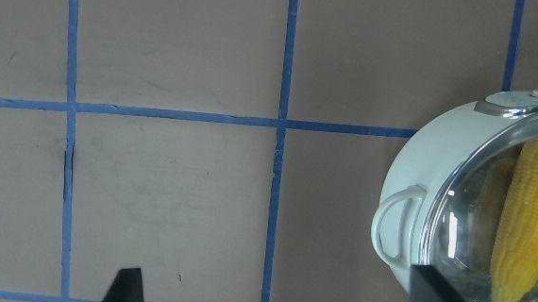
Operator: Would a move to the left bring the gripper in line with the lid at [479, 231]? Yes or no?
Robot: no
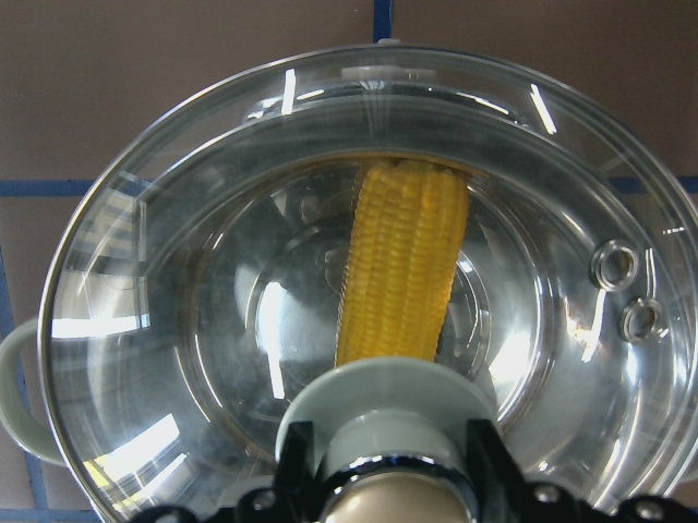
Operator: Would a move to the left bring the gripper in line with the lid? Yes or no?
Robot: yes
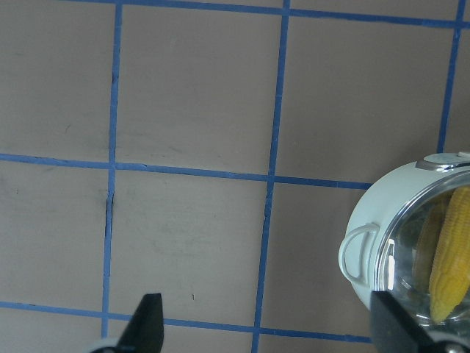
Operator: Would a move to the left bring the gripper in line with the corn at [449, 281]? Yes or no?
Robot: no
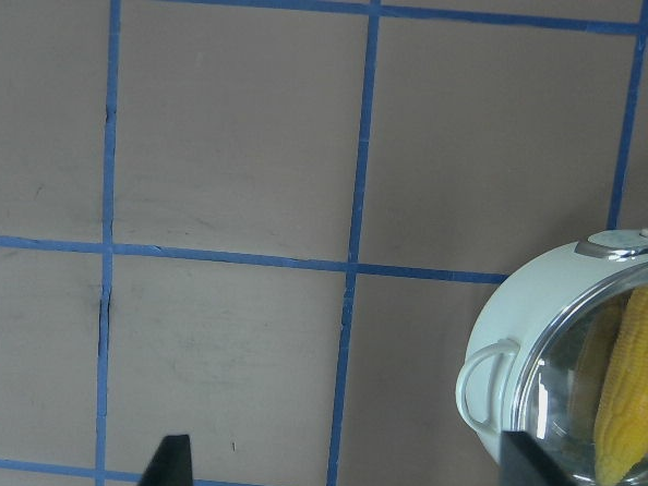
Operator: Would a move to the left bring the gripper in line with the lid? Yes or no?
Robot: no
